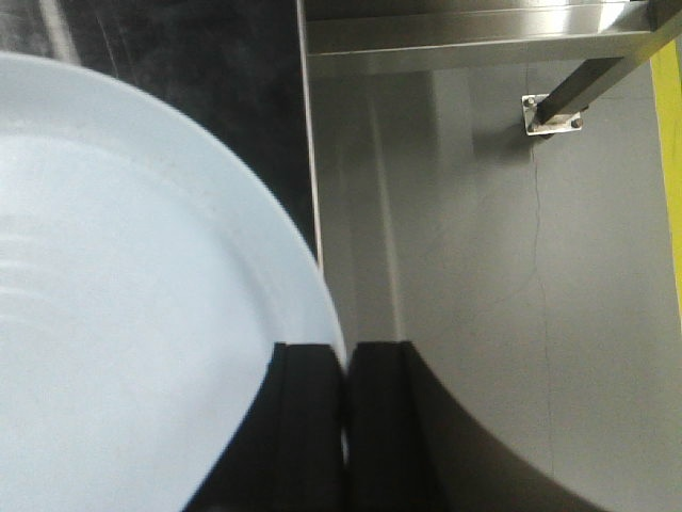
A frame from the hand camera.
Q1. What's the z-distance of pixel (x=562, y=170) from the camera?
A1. I'd estimate 100.4 centimeters.

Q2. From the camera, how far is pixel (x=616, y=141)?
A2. Maybe 101.4 centimeters.

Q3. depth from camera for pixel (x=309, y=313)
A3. Pixel (x=309, y=313) sits about 13.9 centimeters away.

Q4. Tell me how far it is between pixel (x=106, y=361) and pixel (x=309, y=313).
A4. approx 6.3 centimeters

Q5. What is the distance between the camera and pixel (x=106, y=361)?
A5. The camera is 15.3 centimeters from pixel (x=106, y=361).

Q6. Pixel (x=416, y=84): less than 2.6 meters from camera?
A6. Yes

